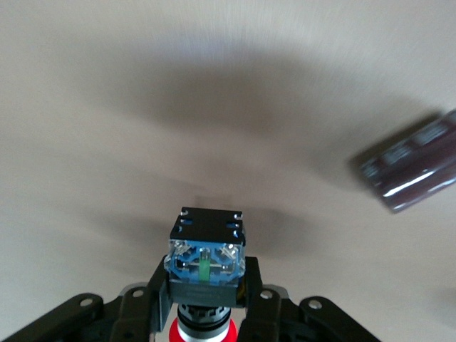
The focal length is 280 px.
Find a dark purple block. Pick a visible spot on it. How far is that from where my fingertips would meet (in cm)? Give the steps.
Where the fingertips would meet: pixel (211, 272), depth ≈ 16.4 cm
Dark purple block: pixel (413, 171), depth ≈ 12.8 cm
Forward = object depth − fingertip depth = 12.8 − 16.4 = -3.6 cm
Right of the fingertips ≈ 9.7 cm
Down from the fingertips ≈ -6.0 cm
Distance = √(forward² + right² + down²) = √((-3.6)² + 9.7² + (-6.0)²) = 12.0 cm
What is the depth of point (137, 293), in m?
0.117
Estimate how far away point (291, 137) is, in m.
0.148
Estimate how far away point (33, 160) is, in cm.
16.4
